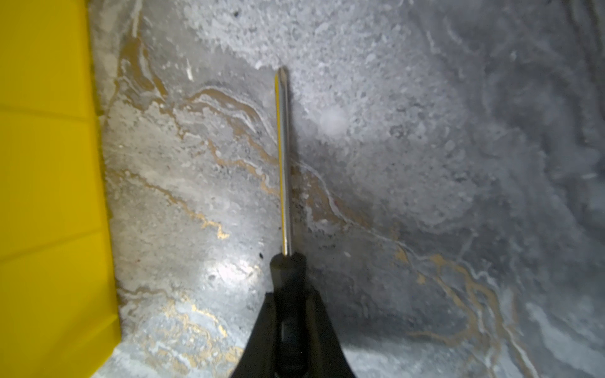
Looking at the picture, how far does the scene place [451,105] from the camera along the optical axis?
0.267 feet

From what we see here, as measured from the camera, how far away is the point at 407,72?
3.22 inches

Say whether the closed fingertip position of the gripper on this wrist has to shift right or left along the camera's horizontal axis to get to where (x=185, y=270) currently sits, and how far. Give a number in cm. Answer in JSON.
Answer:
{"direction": "left", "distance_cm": 5.2}

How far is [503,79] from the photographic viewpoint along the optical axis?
0.257 ft

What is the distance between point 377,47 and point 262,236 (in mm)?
87

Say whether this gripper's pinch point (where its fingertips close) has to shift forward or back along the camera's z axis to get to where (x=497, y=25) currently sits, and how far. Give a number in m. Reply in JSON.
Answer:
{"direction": "back", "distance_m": 0.018}

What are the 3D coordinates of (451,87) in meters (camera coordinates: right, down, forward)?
(0.059, -0.035, 0.081)

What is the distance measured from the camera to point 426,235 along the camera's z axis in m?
0.088

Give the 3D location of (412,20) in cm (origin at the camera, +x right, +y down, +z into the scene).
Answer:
(4.4, -5.8, 8.0)

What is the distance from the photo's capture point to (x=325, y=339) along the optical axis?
2.62 inches

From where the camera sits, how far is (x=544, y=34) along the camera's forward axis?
75mm

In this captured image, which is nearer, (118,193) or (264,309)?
(264,309)

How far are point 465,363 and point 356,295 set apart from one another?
0.054 metres

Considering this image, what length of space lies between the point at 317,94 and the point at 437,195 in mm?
62

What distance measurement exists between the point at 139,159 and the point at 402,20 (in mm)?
125

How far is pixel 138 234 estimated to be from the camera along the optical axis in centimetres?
10.4

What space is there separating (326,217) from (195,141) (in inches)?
2.61

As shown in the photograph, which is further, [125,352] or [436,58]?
[125,352]

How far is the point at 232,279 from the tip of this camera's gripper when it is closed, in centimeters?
3.1

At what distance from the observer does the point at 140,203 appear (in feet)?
0.334

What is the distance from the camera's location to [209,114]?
0.093 m

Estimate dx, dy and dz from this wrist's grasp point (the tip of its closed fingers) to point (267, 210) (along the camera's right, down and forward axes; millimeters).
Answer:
(-11, -39, 0)

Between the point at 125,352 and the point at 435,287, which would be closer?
the point at 435,287

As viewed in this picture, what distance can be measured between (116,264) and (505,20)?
19.3cm

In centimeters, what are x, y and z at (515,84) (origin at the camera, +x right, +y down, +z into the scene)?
(8.1, -3.5, 7.8)
